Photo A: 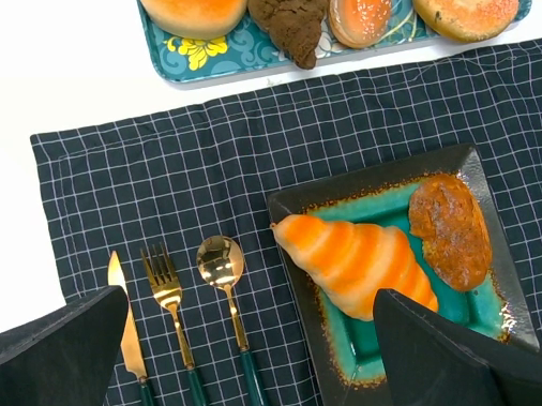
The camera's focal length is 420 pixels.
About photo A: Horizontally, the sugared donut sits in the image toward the right.
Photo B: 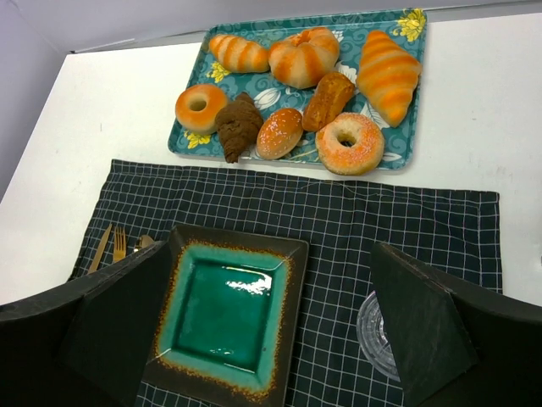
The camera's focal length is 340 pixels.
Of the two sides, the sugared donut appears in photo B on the right.
